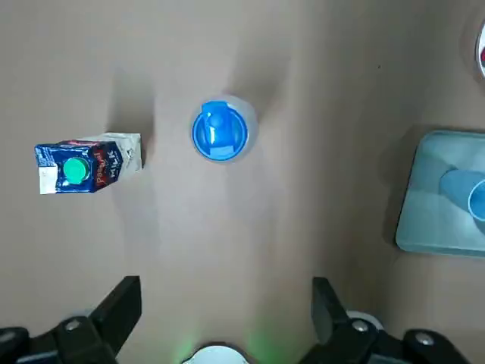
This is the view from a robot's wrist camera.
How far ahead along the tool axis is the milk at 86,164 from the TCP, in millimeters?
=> 257
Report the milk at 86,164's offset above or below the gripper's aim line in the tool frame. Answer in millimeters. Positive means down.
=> -49
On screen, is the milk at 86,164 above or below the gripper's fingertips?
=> Above
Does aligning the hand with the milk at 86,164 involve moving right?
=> No
